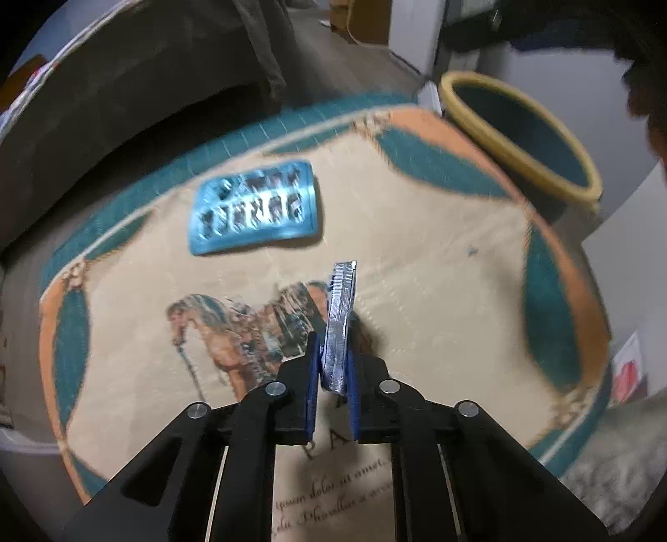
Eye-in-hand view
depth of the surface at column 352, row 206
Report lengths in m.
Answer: Somewhere near 0.182 m.
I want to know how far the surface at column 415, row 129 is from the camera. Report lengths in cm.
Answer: It's roughly 21.5 cm from the lens.
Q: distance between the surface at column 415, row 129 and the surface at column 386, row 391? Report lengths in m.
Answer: Around 0.238 m.
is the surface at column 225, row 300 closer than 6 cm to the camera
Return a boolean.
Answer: false
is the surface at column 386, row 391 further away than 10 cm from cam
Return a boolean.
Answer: false
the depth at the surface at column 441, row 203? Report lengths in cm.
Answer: The camera is 18.0 cm from the surface at column 441, row 203.
